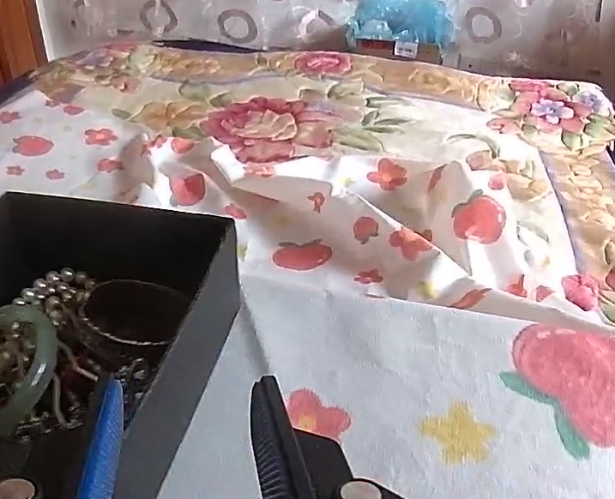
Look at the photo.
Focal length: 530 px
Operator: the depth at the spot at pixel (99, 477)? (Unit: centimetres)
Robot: Approximately 7.9 centimetres.
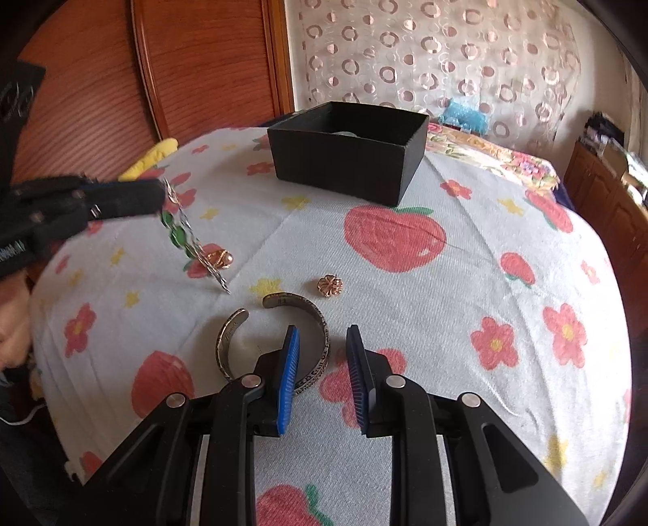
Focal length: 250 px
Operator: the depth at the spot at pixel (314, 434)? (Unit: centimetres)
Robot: Approximately 9.7 centimetres.
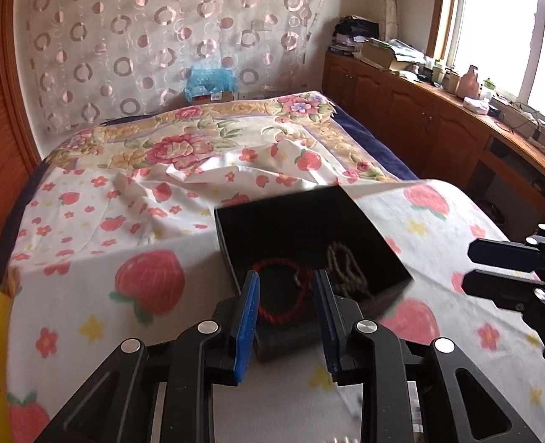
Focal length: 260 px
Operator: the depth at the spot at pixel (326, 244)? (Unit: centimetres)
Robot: Approximately 26.1 centimetres.
